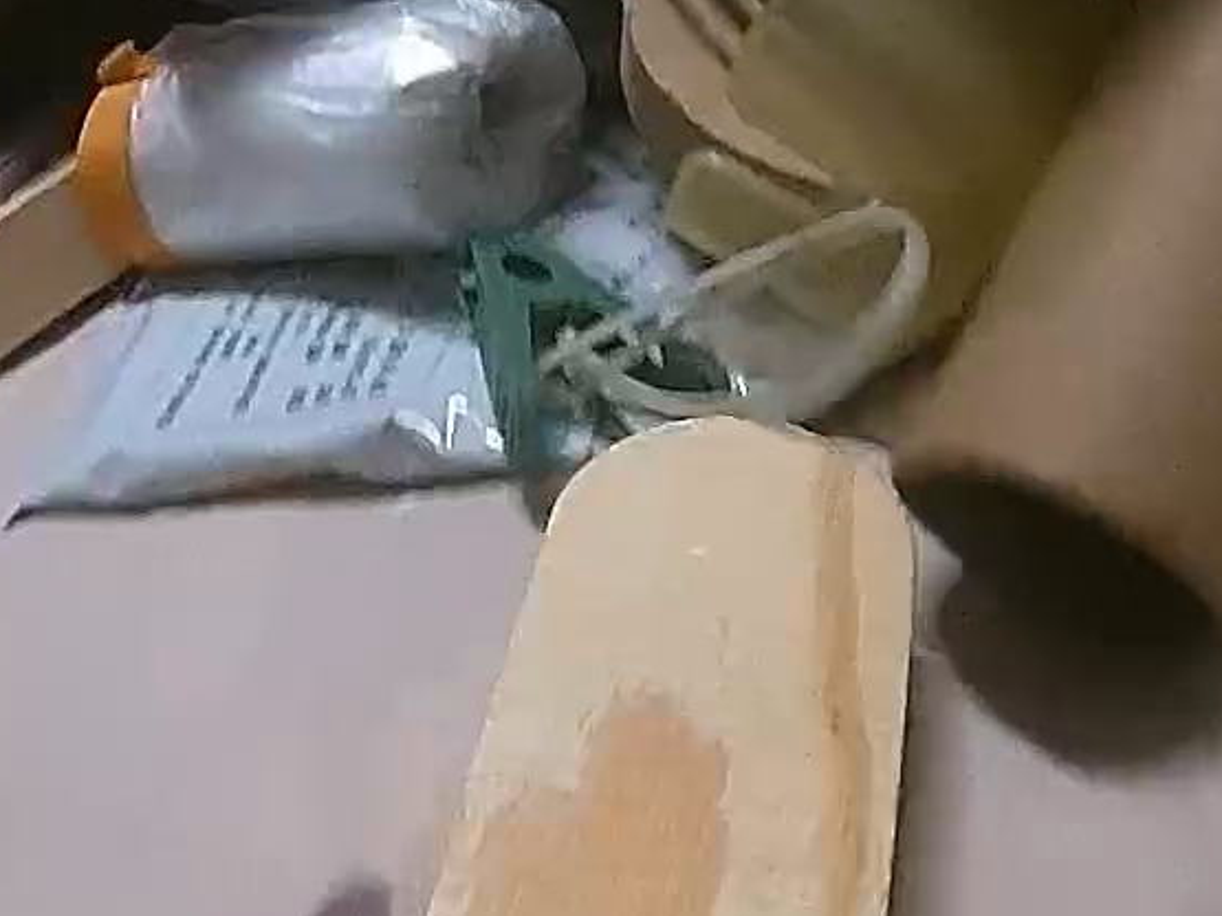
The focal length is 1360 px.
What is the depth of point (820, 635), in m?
0.127
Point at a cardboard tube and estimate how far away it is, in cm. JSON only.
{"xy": [1128, 439], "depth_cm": 12.3}
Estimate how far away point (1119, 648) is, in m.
0.147
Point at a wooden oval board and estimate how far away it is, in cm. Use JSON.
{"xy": [663, 886], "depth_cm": 11.1}
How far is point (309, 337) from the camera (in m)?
0.202
